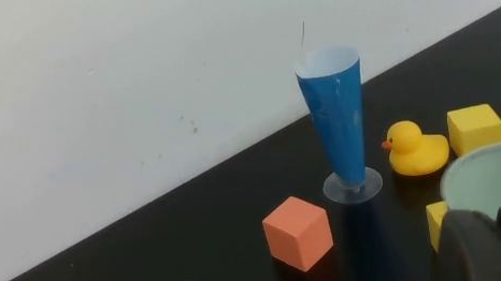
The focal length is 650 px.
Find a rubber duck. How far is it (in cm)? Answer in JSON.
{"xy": [416, 153], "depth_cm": 57.8}
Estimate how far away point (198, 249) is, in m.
0.571
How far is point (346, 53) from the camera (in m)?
0.544
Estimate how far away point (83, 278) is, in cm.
57.5
